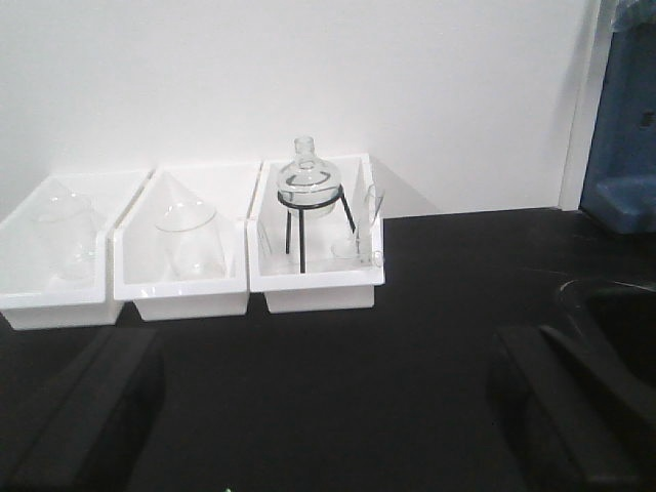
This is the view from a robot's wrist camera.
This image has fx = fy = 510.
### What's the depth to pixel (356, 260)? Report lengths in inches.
Around 25.6 inches.

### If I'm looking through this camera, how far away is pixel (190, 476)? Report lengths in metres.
Around 0.445 metres.

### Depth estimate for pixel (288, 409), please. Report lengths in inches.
Around 19.6 inches.

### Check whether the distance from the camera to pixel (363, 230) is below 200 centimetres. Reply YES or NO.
YES.

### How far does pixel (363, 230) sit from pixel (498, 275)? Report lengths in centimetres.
Around 18.6 centimetres.

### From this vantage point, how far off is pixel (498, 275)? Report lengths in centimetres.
Around 65.1 centimetres.

